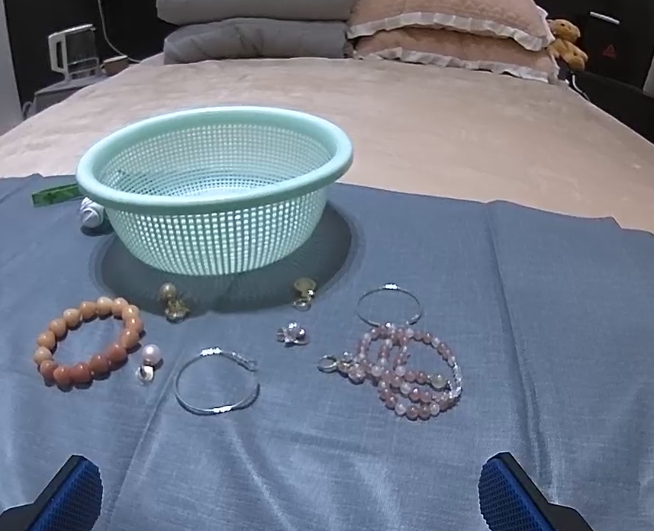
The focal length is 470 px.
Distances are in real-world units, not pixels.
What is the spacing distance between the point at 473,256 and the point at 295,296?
0.485 ft

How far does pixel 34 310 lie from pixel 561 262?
0.410 meters

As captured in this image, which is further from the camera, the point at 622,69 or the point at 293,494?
the point at 622,69

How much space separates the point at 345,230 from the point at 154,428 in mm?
229

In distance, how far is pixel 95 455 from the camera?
19.8 cm

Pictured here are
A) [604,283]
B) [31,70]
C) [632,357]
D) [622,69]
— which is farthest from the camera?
[31,70]

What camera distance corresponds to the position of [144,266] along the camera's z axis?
13.33 inches

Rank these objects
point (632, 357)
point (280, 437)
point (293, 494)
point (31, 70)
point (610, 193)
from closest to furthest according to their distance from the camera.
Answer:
point (293, 494) → point (280, 437) → point (632, 357) → point (610, 193) → point (31, 70)

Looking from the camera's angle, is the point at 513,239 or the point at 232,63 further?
the point at 232,63

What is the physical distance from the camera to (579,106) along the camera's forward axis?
1.034 meters

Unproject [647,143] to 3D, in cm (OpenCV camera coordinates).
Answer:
(70.5, -29.0, 83.3)

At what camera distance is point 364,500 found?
0.615 ft

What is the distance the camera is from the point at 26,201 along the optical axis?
0.457 m

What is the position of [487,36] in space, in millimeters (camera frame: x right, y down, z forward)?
(515, -737, 1305)

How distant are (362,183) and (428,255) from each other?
5.57 inches

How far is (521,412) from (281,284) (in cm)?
17.7

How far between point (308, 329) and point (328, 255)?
8.5 centimetres

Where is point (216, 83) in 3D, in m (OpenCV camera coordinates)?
(-0.238, -0.415, 0.981)

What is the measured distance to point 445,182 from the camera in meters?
0.482

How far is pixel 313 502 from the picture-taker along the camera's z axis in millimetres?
186

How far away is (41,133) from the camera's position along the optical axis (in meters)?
0.741

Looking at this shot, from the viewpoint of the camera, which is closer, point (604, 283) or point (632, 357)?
point (632, 357)

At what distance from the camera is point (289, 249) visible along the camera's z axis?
33.1 centimetres
